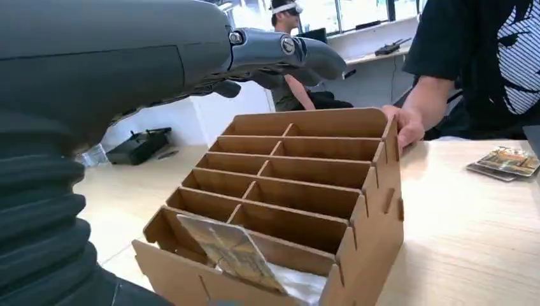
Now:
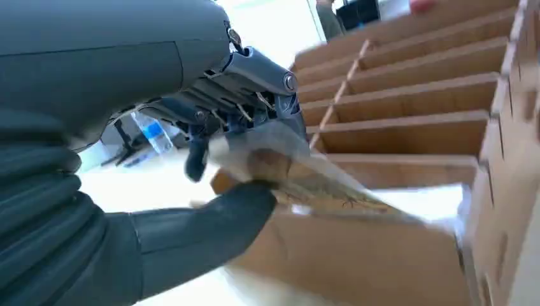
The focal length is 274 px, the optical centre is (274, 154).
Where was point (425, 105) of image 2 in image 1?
[318, 197]
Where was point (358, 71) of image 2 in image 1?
[280, 149]
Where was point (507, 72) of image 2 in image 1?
[365, 189]
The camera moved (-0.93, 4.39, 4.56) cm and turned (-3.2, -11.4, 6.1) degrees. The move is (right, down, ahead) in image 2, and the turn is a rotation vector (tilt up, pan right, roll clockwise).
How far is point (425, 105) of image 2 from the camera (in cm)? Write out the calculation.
Match in image 1: (318, 197)
Lens distortion: small
Corrected for the turn = (318, 197) rotated by (3.2, 11.4, -6.1) degrees = (380, 175)
Disparity in y = 175 − 105 = 70 px
Pixels from centre = 175 − 154 = 21 px
Depth = (focal length × move down − pixels from centre × move ahead) ÷ disparity = (274 × 4.39 − 21 × 4.56) ÷ 70 = (1202.86 − 95.76) ÷ 70 = 1107.1 ÷ 70 = 15.8 cm
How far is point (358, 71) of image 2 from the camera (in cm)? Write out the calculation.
Match in image 1: (280, 149)
Lens distortion: small
Corrected for the turn = (280, 149) rotated by (3.2, 11.4, -6.1) degrees = (334, 130)
Disparity in y = 130 − 71 = 59 px
Pixels from centre = 130 − 154 = -24 px
Depth = (focal length × move down − pixels from centre × move ahead) ÷ disparity = (274 × 4.39 − (-24) × 4.56) ÷ 59 = (1202.86 − (-109.44)) ÷ 59 = 1312.3 ÷ 59 = 22.2 cm
